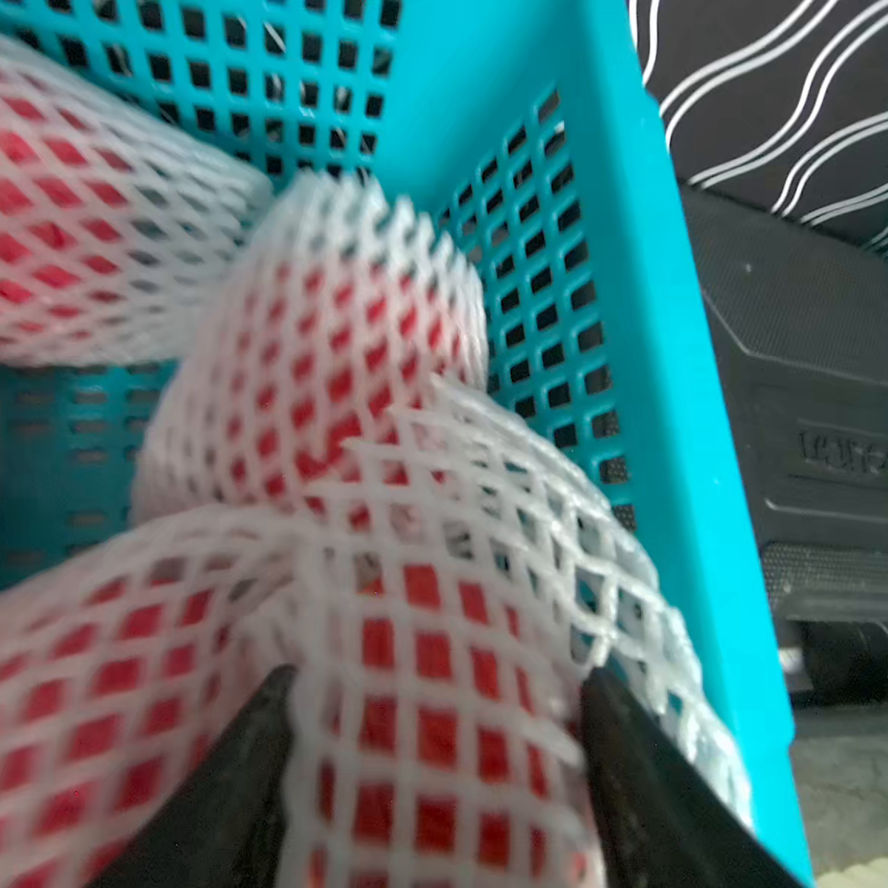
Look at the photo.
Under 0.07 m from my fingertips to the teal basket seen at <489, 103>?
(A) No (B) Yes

(A)

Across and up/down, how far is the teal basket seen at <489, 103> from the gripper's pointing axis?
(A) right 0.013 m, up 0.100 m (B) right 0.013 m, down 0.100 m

(A)

